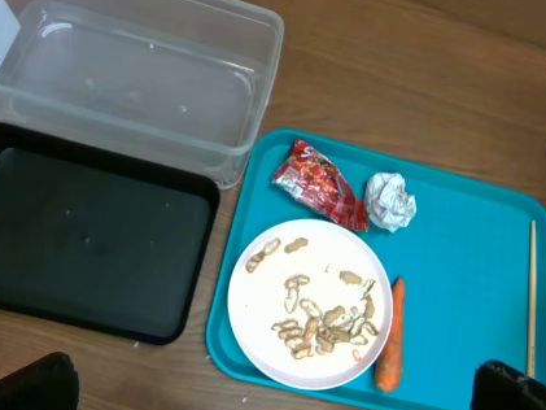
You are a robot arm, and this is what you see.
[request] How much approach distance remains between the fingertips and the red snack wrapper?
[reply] 41cm.
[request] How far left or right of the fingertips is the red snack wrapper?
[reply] Right by 4cm.
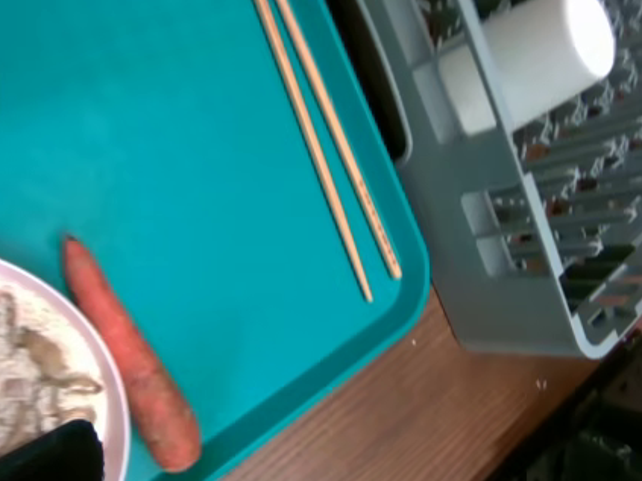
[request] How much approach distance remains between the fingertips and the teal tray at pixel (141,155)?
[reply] 20cm.
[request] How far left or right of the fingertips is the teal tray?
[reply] Left by 11cm.
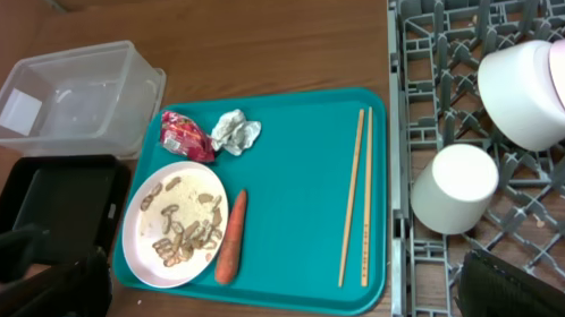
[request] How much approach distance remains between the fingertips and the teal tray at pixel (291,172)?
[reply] 39cm.
